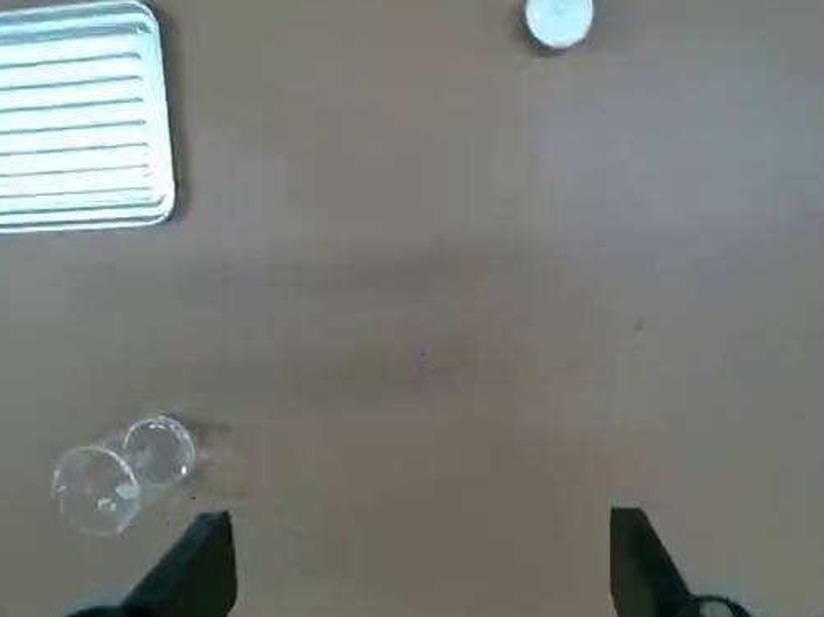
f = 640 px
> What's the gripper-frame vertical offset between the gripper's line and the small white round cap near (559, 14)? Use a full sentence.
The gripper-frame vertical offset from the gripper line to the small white round cap near (559, 14) comes out to 22.6 centimeters up.
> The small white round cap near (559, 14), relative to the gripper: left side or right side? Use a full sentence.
Aligning the TCP with the small white round cap near (559, 14) requires a shift to the right.
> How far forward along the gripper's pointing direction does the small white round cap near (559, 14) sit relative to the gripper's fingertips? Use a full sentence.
In the gripper's forward direction, the gap from the tips to the small white round cap near (559, 14) measures 36.5 centimeters.
